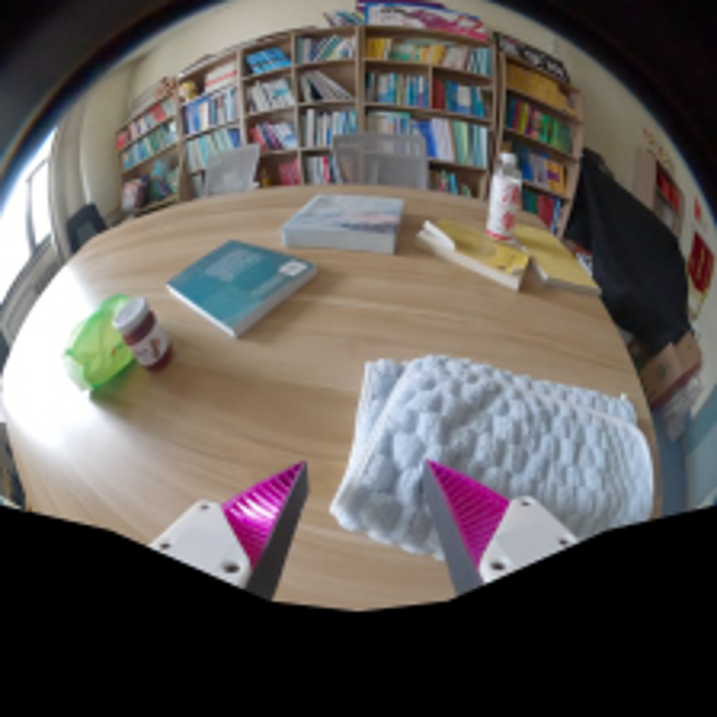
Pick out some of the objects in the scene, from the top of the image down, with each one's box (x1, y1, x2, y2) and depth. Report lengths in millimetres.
1. grey chair: [333, 131, 429, 189]; 1042 mm
2. grey chair: [202, 144, 259, 195]; 1454 mm
3. white red bottle: [487, 154, 522, 243]; 441 mm
4. yellow book: [547, 160, 567, 192]; 1136 mm
5. thick white book: [282, 195, 403, 253]; 478 mm
6. yellow book: [416, 221, 528, 291]; 467 mm
7. yellow book: [515, 224, 599, 294]; 486 mm
8. teal book: [166, 240, 317, 336]; 390 mm
9. brown jar: [112, 298, 173, 371]; 248 mm
10. light blue towel: [330, 355, 653, 557]; 189 mm

